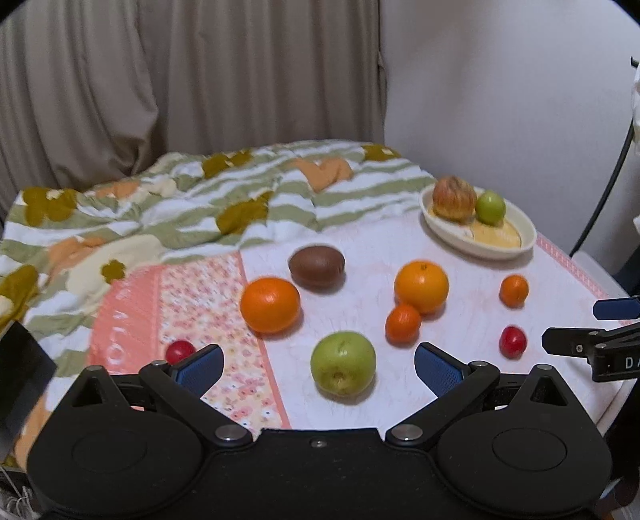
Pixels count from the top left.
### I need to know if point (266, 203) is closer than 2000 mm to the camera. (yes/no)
Yes.

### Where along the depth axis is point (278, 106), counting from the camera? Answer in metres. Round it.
I'd say 1.27 m.

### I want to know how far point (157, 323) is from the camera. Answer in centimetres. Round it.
That's 29 cm.

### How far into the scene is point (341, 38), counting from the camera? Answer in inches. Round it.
The depth is 44 in.

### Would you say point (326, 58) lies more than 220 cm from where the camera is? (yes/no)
No.

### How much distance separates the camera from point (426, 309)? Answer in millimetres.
It's about 283 mm away.

